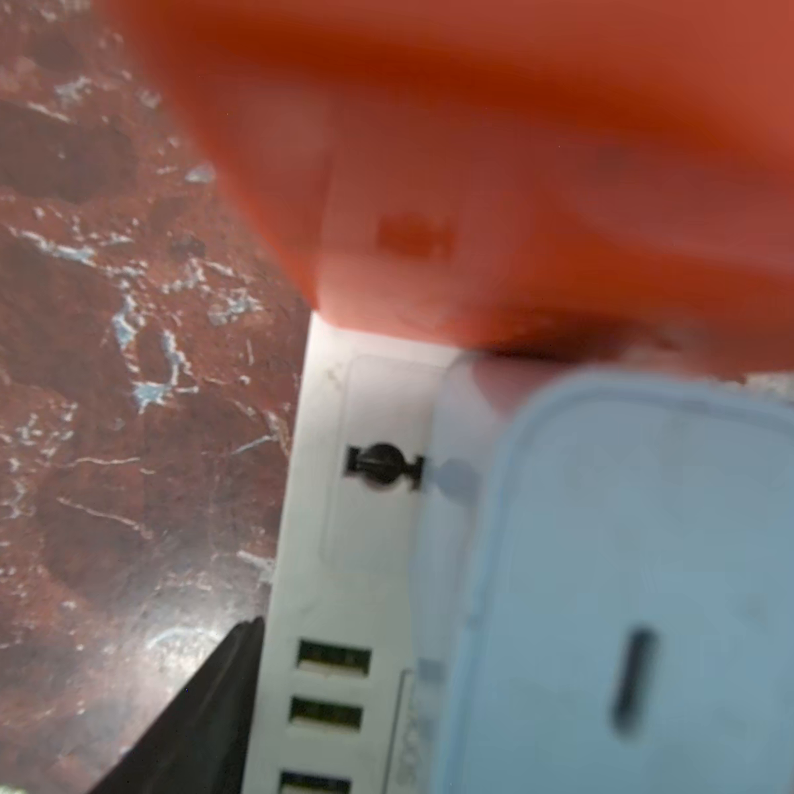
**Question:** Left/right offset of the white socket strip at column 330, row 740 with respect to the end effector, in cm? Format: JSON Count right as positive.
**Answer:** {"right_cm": -1.2}

